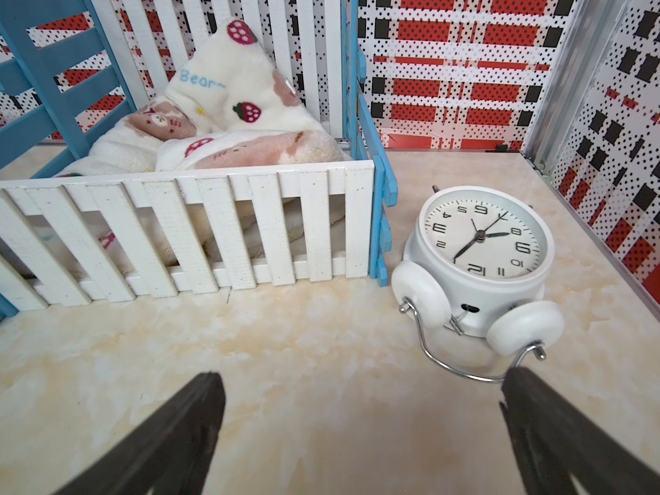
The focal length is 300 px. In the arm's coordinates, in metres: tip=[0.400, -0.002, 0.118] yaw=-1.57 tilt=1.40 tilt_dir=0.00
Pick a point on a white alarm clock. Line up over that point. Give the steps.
White alarm clock: pixel (479, 256)
Where the gripper would land: below the image
Offset right in the image ≈ 0.090 m
Offset up in the image ≈ 0.123 m
Image right, in the arm's axes = (cos(yaw), sin(yaw)) = (cos(-1.57), sin(-1.57)) = (0.001, -1.000)
Image up, in the arm's axes = (-sin(yaw), cos(yaw)) = (1.000, 0.001)
Move = offset right × image right + offset up × image up = 0.090 × (0.001, -1.000) + 0.123 × (1.000, 0.001) = (0.123, -0.090) m
New position = tip + move = (0.400, -0.002) + (0.123, -0.090) = (0.523, -0.092) m
Distance to move = √(0.123² + (-0.090)²) = 0.152 m
Lined up before the move (within 0.02 m)? 0.152 ≥ 0.02, so no
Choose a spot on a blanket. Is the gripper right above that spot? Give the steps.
Blanket: pixel (224, 110)
Where the gripper would land: below the image
Offset right in the image ≈ -0.174 m
Offset up in the image ≈ 0.334 m
Image right, in the arm's axes = (cos(yaw), sin(yaw)) = (cos(-1.57), sin(-1.57)) = (0.001, -1.000)
Image up, in the arm's axes = (-sin(yaw), cos(yaw)) = (1.000, 0.001)
Move = offset right × image right + offset up × image up = -0.174 × (0.001, -1.000) + 0.334 × (1.000, 0.001) = (0.334, 0.174) m
New position = tip + move = (0.400, -0.002) + (0.334, 0.174) = (0.734, 0.172) m
Distance to move = √(0.334² + 0.174²) = 0.377 m
Lined up (within 0.02 m)? 0.377 ≥ 0.02, so no
